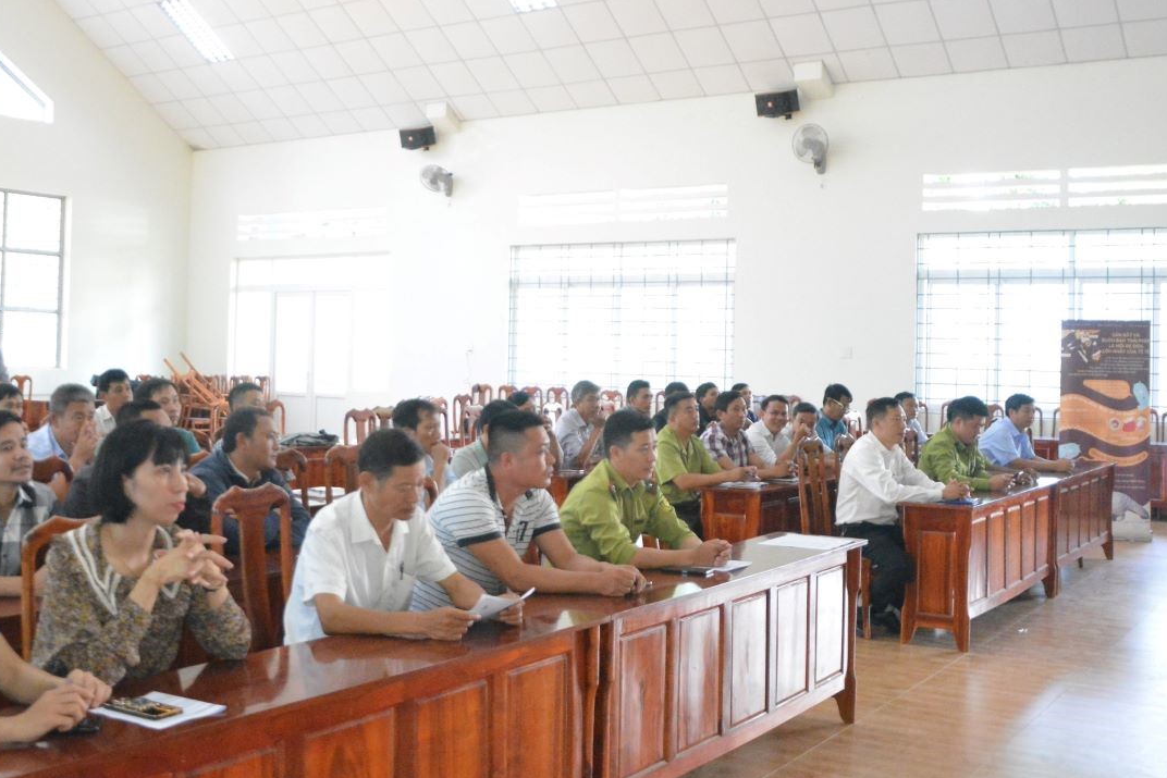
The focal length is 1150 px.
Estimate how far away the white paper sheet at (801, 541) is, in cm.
404.3
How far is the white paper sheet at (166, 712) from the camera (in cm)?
185.4
